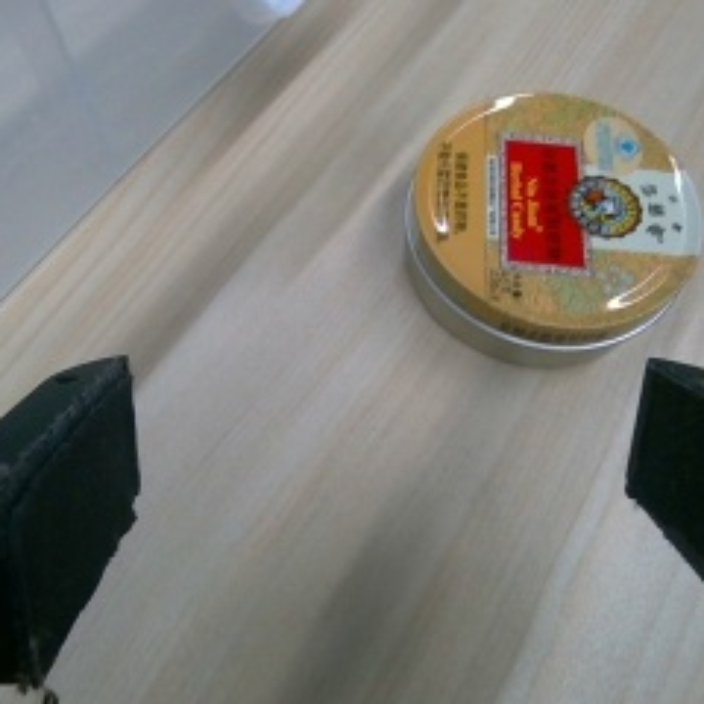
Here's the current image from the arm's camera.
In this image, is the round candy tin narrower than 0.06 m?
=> No.
